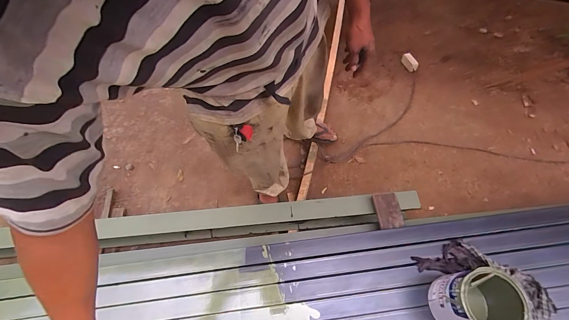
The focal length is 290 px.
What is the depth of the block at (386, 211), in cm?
106.0
